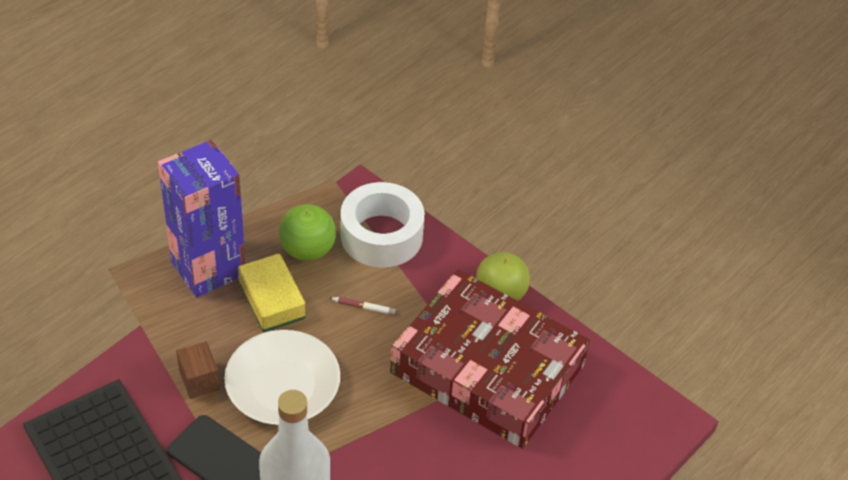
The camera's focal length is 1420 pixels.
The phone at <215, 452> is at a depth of 1.7 m.
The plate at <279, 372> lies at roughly 1.8 m from the camera.
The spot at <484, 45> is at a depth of 3.2 m.
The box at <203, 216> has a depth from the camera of 1.8 m.
